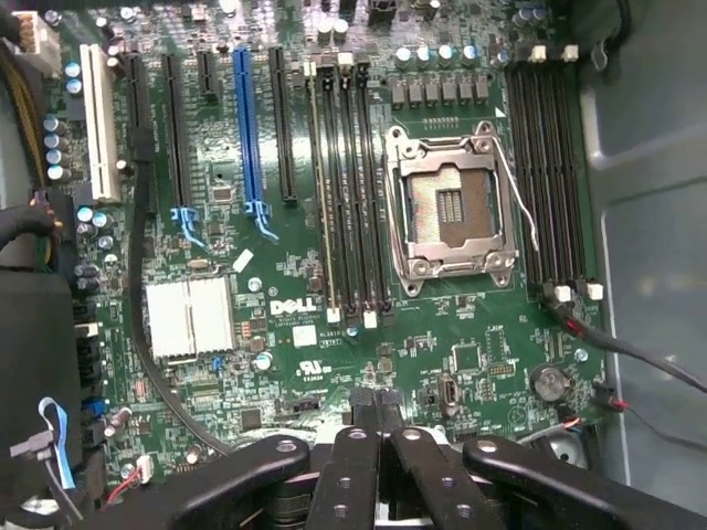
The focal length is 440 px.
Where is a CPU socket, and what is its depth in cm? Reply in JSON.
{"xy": [447, 184], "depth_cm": 26.4}
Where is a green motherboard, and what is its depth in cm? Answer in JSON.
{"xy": [472, 331], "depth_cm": 26.7}
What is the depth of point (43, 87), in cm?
24.7
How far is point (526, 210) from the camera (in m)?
0.25
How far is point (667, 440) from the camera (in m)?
0.23
